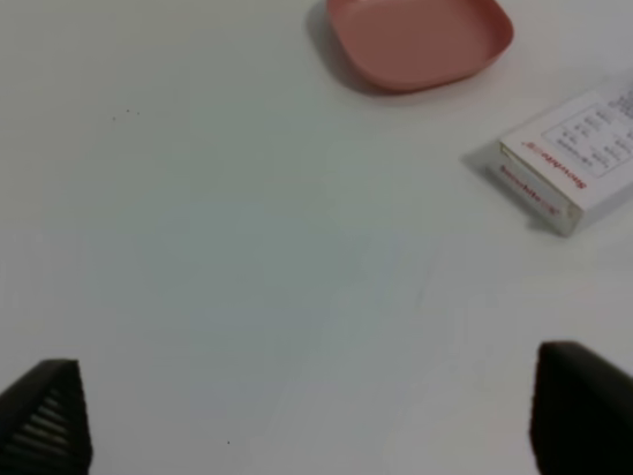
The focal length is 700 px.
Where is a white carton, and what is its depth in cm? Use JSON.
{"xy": [574, 163], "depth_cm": 44.7}
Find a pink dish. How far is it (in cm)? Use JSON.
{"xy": [420, 25], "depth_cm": 57.2}
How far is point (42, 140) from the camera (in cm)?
49.8
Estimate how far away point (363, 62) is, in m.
0.544
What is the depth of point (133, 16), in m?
0.589
